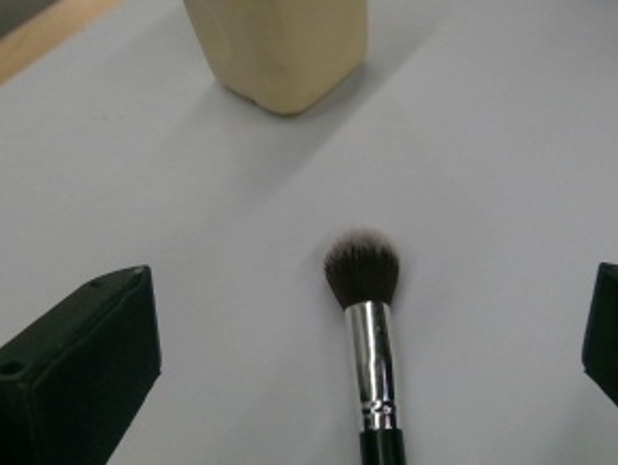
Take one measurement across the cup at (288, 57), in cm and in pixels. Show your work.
Physical size ≈ 9.6 cm
Edges: (205, 57), (365, 57)
Size in the image = 365 − 205 = 160 px
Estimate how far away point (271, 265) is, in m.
0.230
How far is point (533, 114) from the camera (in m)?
0.259
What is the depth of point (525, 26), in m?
0.297
